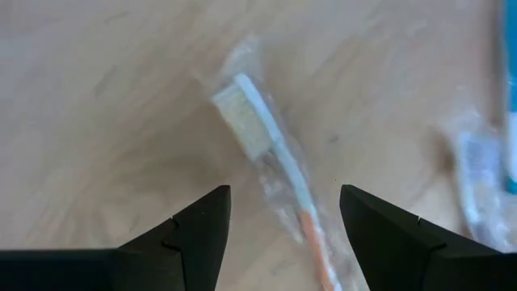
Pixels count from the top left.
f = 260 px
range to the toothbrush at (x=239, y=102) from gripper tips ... 4.3cm
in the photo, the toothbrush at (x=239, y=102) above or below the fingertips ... above
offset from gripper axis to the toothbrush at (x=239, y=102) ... left 1.9cm; up 3.6cm
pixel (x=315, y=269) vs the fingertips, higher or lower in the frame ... lower
